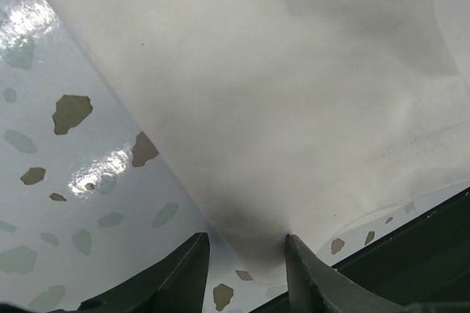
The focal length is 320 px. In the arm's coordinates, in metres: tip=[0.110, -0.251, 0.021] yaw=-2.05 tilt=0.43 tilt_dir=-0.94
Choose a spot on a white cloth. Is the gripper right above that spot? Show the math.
White cloth: at (304, 111)
Spot straight below the gripper: (241, 223)
Offset right in the picture ≈ 0.030 m
Offset up in the picture ≈ 0.056 m
Picture right, in the arm's axes = (cos(yaw), sin(yaw)) = (cos(-2.05), sin(-2.05)) = (-0.461, -0.887)
Picture up, in the arm's axes = (-sin(yaw), cos(yaw)) = (0.887, -0.461)
Move = offset right × picture right + offset up × picture up = 0.030 × (-0.461, -0.887) + 0.056 × (0.887, -0.461) = (0.036, -0.052) m
Goal = tip + move = (0.110, -0.251) + (0.036, -0.052) = (0.146, -0.303) m
Length of the move = √(0.036² + (-0.052)²) = 0.063 m
Lined up (within 0.02 m)? 0.063 ≥ 0.02, so no
